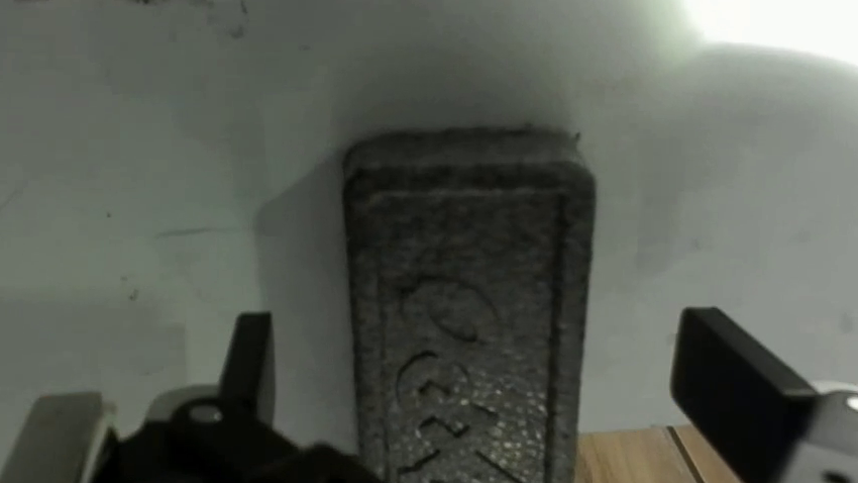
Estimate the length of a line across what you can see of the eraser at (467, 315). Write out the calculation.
Physical span ≈ 5.2 cm
Endpoints: (351, 321), (585, 310)
Span in pixels = √((585 - 351)² + (321 - 310)²) = 234 px
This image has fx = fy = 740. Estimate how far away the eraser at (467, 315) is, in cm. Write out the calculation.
Depth = focal length × physical span / span in pixels = 740 × 5.2 / 234 = 16.4 cm
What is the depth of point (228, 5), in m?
0.169
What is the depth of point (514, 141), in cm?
16.2
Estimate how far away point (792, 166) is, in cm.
16.6
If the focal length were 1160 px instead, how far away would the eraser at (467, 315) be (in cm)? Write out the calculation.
Depth = focal length × physical span / span in pixels = 1160 × 5.2 / 234 = 25.8 cm
